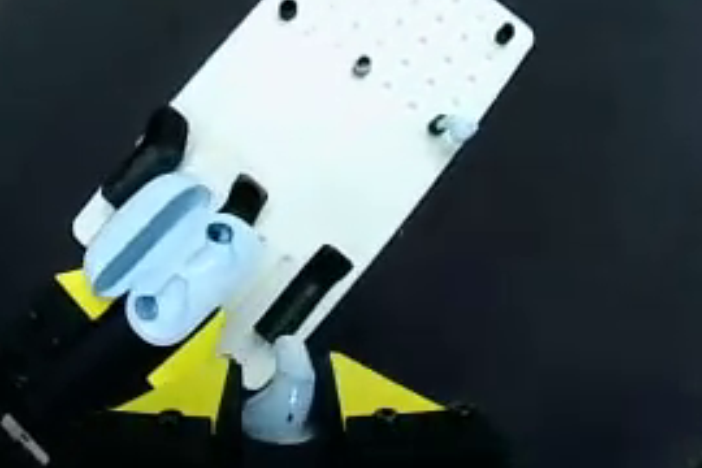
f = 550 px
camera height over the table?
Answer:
It's 13.0 inches up.
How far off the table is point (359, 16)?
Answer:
Its height is 0.0 inches.
